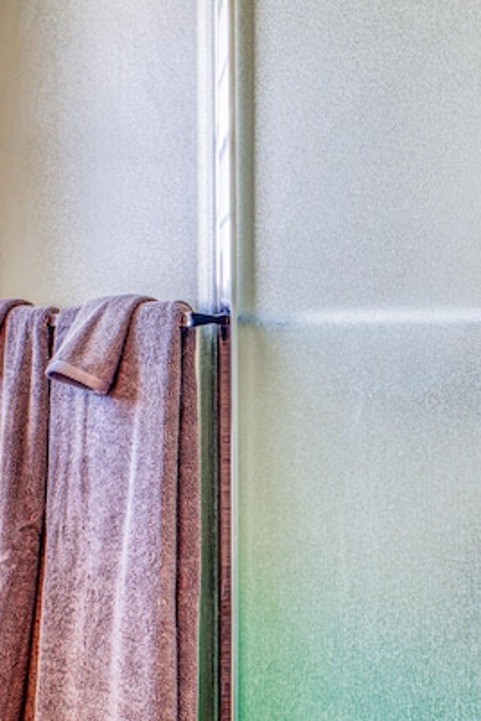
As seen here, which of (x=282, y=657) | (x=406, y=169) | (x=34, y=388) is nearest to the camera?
(x=406, y=169)

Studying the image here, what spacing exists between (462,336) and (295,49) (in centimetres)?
42

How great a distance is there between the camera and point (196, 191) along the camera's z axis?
3.59ft

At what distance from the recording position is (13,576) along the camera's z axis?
126cm

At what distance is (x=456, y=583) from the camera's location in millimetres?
796

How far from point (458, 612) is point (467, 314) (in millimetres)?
303

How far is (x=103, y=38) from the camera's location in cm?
126

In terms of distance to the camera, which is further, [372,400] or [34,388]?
[34,388]

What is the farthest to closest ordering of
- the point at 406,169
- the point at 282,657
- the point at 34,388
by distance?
the point at 34,388 → the point at 282,657 → the point at 406,169

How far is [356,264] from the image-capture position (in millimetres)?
885

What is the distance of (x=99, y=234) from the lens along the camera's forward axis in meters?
1.28

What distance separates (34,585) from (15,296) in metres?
0.53

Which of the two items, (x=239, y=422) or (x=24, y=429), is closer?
(x=239, y=422)

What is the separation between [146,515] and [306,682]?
11.2 inches

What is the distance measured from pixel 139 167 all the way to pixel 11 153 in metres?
0.43

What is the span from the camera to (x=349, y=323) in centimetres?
89

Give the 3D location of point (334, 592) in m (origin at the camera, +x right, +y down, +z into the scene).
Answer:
(0.11, 0.27, 0.93)

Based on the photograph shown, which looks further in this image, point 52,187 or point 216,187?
point 52,187

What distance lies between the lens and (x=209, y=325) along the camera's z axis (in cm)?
106

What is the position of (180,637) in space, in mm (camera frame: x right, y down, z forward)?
(-75, 355, 1036)

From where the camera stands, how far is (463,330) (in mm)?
781

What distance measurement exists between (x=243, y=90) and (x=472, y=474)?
565 millimetres

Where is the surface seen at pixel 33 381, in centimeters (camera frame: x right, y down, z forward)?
(-32, 3, 125)
